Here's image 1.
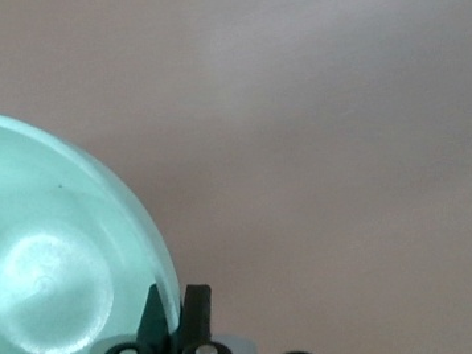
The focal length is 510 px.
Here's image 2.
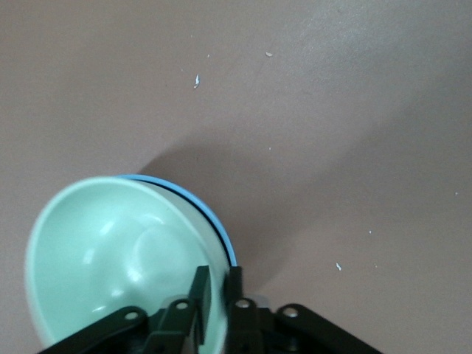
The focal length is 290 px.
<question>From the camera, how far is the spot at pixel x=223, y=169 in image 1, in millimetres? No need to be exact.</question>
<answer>390</answer>
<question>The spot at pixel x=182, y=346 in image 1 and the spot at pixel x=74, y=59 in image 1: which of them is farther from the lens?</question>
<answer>spot at pixel x=74, y=59 in image 1</answer>
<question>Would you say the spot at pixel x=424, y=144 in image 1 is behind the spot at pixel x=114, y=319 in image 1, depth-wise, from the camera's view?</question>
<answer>Yes.</answer>
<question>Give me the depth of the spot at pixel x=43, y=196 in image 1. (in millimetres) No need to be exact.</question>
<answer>190</answer>
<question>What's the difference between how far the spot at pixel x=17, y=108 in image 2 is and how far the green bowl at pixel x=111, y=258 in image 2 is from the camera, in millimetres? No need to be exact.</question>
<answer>34</answer>
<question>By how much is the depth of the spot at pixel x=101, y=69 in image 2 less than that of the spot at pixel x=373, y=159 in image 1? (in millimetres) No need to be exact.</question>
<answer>162</answer>
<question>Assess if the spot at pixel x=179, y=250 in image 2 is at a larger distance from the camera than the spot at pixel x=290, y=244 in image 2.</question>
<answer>No.</answer>
